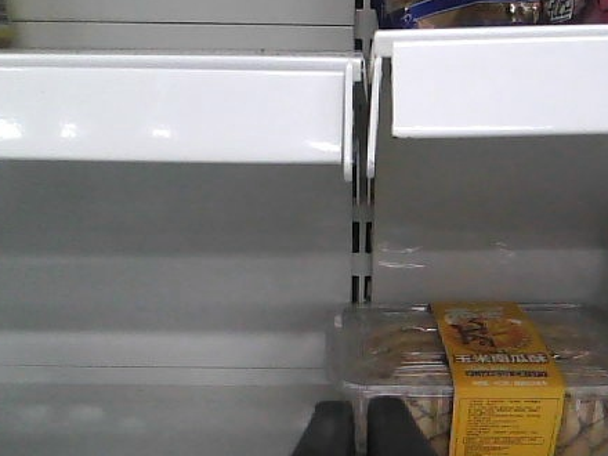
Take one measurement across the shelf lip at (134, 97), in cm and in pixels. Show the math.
Actual span ≈ 3.2 cm
Endpoints: (133, 160), (135, 54)
Span in the image = √((135 − 133)² + (160 − 54)²) = 106 px
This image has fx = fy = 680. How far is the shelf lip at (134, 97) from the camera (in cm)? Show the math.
Distance from the camera = focal length × actual span ÷ span in the image = 680 × 3.2 ÷ 106 = 20.5 cm
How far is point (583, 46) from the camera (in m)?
0.198
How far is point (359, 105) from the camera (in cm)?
21.5
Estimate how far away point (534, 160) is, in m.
0.564
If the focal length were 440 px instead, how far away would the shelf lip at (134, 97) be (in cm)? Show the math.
Distance from the camera = focal length × actual span ÷ span in the image = 440 × 3.2 ÷ 106 = 13.3 cm
